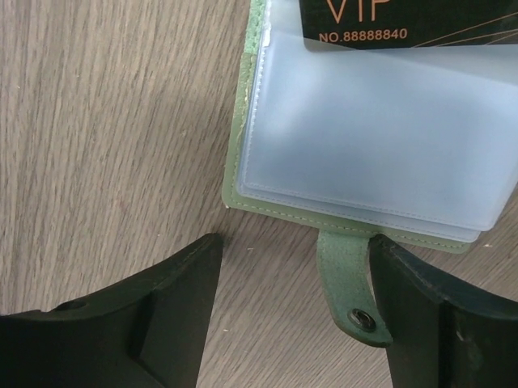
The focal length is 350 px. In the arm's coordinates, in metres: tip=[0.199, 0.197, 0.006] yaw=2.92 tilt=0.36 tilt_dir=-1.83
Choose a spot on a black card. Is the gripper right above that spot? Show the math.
Black card: pixel (365, 24)
Spot straight below the gripper: (292, 240)
Offset right in the picture: about 0.020 m
Offset up in the picture: about 0.083 m
Picture right, in the arm's axes = (cos(yaw), sin(yaw)) = (cos(2.92), sin(2.92)) = (-0.976, 0.220)
Picture up, in the arm's axes = (-sin(yaw), cos(yaw)) = (-0.220, -0.976)
Move = offset right * picture right + offset up * picture up = 0.020 * (-0.976, 0.220) + 0.083 * (-0.220, -0.976) = (-0.038, -0.077) m
Target = tip + move = (0.199, 0.197) + (-0.038, -0.077) = (0.161, 0.120) m
Length of the move = sqrt((-0.038)^2 + (-0.077)^2) = 0.086 m
Lined up (within 0.02 m)? 0.086 >= 0.02, so no
